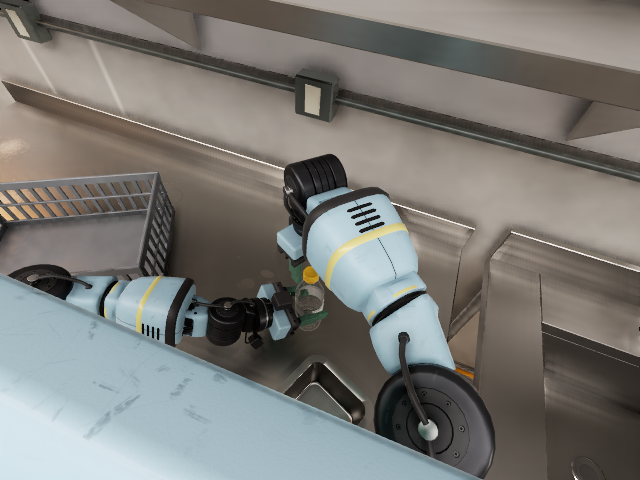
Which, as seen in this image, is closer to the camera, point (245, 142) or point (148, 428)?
point (148, 428)

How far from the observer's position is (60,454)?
0.071 metres

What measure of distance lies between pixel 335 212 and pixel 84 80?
1256 mm

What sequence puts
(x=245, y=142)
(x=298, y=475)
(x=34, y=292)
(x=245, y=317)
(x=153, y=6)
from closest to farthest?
(x=298, y=475) < (x=34, y=292) < (x=245, y=317) < (x=153, y=6) < (x=245, y=142)

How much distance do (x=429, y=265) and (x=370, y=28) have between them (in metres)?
0.682

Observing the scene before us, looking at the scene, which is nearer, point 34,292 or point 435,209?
point 34,292

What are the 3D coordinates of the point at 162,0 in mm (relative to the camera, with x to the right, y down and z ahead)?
(-221, -336, 445)

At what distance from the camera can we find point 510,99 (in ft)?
2.161

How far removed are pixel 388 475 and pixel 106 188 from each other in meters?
1.219

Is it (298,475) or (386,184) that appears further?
(386,184)

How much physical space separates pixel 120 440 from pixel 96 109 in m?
1.438

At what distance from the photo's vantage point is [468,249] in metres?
0.989

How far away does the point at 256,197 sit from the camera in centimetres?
105.2

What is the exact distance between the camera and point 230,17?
426 millimetres

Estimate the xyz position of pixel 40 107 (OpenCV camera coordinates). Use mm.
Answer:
(-1135, -538, 1291)

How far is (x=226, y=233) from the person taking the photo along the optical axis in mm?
949

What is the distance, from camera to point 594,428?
0.916 meters

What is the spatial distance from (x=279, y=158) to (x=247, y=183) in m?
0.154

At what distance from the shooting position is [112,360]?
0.090 metres

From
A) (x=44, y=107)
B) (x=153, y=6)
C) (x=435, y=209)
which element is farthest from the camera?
(x=44, y=107)

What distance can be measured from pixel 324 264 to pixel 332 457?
0.915 feet

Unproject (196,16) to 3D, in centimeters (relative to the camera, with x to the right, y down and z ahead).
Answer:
(-30.8, -55.7, 79.2)

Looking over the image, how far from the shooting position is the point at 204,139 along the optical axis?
1.092 m
